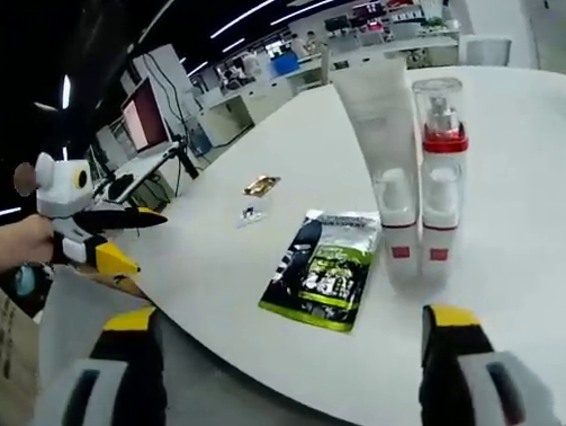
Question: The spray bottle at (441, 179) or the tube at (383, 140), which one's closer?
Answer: That's the spray bottle.

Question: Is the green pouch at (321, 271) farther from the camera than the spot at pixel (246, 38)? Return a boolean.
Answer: False

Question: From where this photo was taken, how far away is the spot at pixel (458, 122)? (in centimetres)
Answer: 12.6cm or so.

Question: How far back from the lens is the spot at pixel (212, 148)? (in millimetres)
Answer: Close to 3947mm.

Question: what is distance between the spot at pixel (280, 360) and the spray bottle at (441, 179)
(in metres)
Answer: ~0.204m

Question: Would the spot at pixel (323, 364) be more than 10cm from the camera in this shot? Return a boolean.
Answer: True

